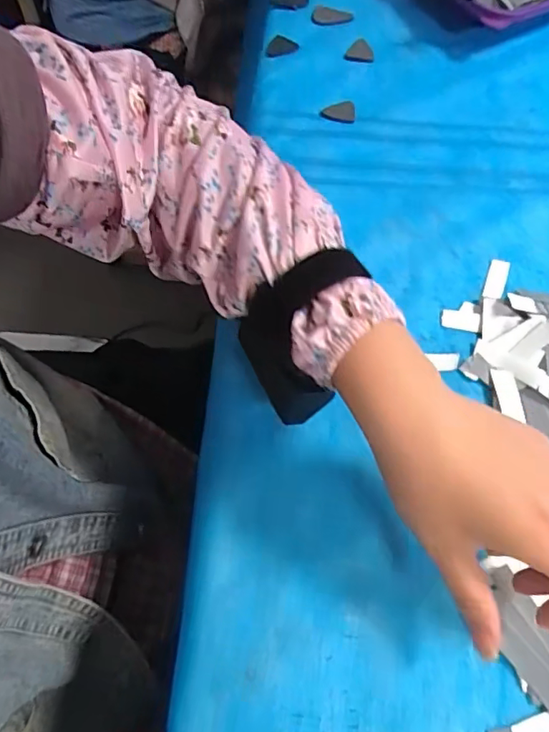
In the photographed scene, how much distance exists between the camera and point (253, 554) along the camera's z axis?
293 millimetres

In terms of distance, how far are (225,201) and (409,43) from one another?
332 mm

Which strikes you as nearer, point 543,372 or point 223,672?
point 223,672

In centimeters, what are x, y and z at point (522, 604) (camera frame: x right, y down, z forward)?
(13.5, 13.0, 28.1)

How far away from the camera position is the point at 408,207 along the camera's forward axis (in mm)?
409

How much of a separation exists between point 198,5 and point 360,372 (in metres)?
0.609

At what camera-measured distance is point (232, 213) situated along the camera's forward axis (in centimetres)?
25.3

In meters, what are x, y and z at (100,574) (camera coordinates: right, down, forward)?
(-0.134, 0.161, 0.395)

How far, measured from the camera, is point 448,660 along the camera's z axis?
0.272m

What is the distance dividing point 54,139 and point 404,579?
276 millimetres

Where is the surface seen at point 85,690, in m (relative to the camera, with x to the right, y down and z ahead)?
(-0.137, 0.236, 0.370)

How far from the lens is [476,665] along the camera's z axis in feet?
0.890

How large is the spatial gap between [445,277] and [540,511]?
7.83 inches

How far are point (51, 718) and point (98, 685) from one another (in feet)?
0.113

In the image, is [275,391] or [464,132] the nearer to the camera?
[275,391]

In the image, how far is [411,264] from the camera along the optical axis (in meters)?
0.386

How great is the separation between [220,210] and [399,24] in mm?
346

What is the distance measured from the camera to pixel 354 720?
0.859 feet

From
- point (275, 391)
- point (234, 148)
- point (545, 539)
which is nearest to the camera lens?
point (545, 539)

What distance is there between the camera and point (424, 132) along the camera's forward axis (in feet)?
1.428

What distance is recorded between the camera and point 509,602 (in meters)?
0.283

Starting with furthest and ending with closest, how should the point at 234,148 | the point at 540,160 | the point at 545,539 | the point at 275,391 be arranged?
the point at 540,160
the point at 275,391
the point at 234,148
the point at 545,539
